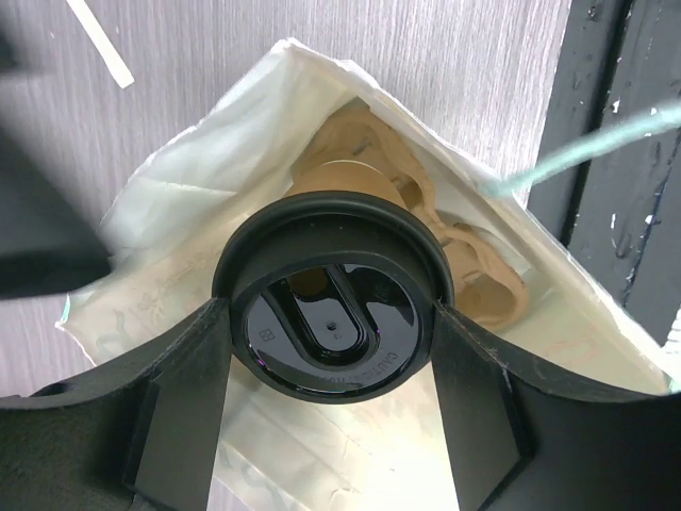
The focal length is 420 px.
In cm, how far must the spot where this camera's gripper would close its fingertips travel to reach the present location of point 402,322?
2.6

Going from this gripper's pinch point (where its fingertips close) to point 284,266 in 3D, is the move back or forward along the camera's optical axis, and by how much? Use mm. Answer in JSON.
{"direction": "back", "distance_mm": 25}

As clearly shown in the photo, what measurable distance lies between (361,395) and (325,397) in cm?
1.4

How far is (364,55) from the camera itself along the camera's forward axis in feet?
1.123

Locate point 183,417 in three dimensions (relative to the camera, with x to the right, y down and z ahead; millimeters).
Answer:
(-37, 37, 96)

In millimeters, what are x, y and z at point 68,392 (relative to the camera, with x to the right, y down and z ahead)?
(-45, 22, 68)

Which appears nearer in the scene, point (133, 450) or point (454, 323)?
point (133, 450)

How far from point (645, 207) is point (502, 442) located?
1.154 feet

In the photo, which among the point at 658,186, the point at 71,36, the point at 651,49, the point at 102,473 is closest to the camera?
the point at 102,473

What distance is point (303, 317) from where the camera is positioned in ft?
0.474

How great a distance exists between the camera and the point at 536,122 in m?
0.339

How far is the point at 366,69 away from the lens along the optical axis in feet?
1.130

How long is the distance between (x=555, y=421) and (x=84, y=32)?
1.508 ft

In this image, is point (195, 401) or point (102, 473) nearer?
point (102, 473)

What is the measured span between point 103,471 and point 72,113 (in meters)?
0.426

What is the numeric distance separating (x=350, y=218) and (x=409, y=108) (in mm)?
248

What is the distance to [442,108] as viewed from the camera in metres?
0.346

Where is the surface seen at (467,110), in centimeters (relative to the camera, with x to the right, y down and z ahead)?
(10.4, -12.2, 34.4)

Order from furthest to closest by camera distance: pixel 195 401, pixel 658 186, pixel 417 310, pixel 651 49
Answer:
pixel 658 186 → pixel 651 49 → pixel 417 310 → pixel 195 401

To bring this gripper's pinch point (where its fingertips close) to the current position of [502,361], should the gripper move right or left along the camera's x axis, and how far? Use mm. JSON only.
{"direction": "right", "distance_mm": 38}

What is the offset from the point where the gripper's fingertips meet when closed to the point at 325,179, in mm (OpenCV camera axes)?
(-3, -49, 18)

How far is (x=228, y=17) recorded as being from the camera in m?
0.347

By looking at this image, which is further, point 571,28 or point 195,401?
point 571,28

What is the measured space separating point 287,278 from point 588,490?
9.9cm

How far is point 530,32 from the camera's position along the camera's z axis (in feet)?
1.054

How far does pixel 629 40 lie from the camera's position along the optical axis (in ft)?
1.037

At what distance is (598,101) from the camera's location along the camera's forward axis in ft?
1.090
